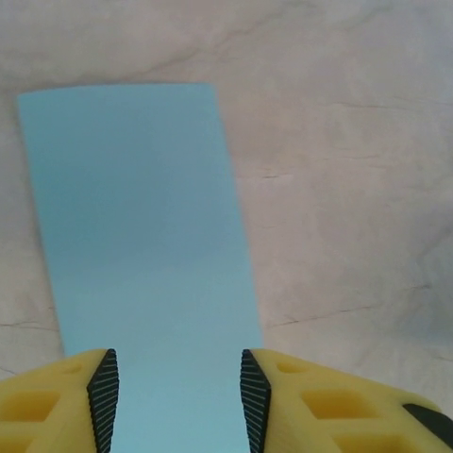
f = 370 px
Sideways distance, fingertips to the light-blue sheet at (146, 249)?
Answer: left 1.5 cm
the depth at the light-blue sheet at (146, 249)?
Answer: ~18.3 cm
